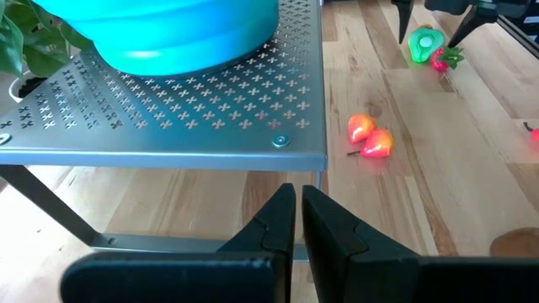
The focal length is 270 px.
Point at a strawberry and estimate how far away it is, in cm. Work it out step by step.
Location: (446, 57)
Endpoints: (447, 47), (447, 69)
Size in pixels = 69 - 47 = 22 px
Physical size ≈ 3.2 cm
Distance from the camera = focal length · physical size / size in pixels = 270 · 3.2 / 22 = 39.3 cm
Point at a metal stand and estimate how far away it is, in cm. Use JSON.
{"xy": [116, 242], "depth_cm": 26.0}
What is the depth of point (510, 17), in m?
0.359
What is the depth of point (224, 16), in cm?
15.4
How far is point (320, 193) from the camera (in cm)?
9.6
